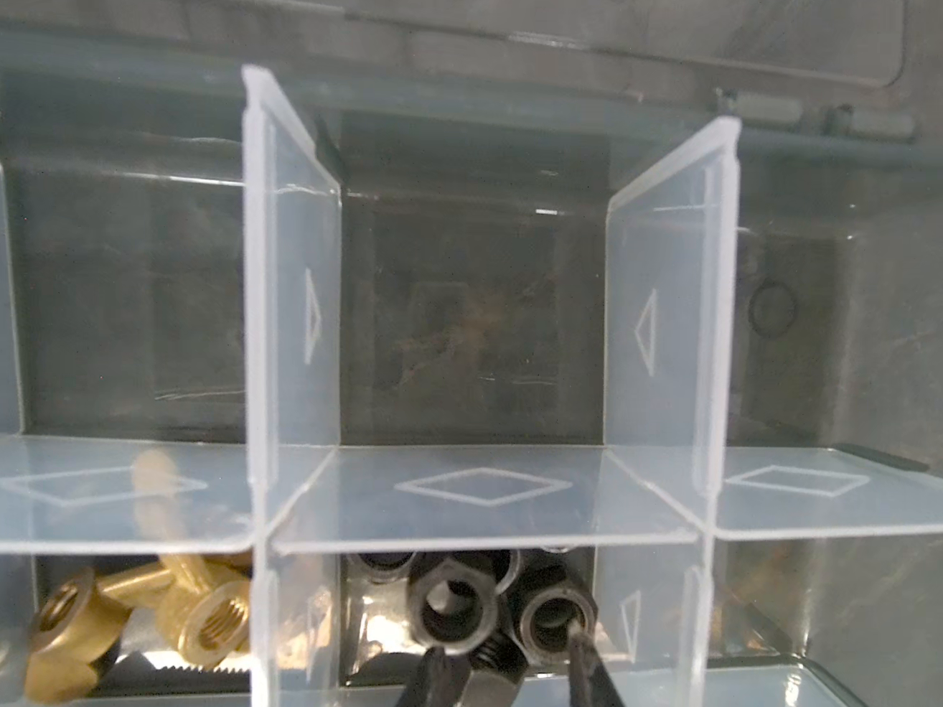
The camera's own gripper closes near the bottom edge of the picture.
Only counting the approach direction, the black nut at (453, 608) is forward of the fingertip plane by 2.8 cm.
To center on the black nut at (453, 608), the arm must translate left.
